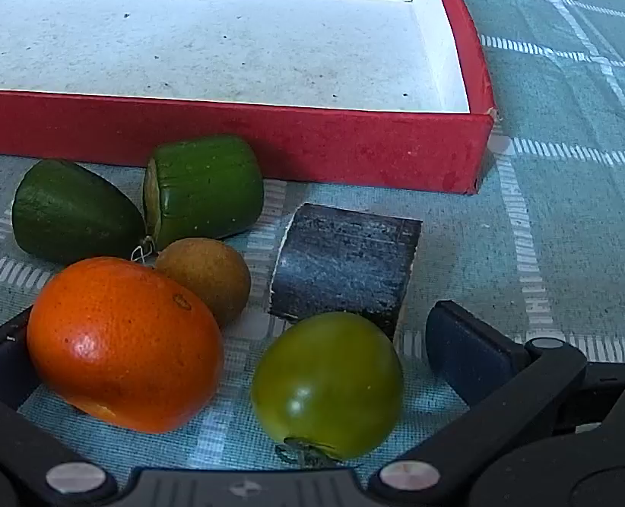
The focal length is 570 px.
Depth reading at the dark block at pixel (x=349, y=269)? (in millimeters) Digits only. 139
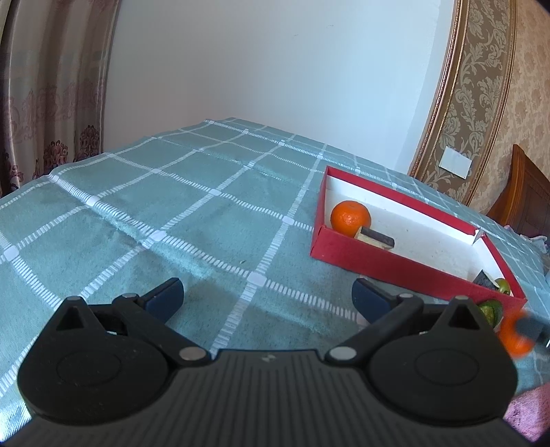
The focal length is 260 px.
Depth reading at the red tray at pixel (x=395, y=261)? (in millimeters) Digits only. 204
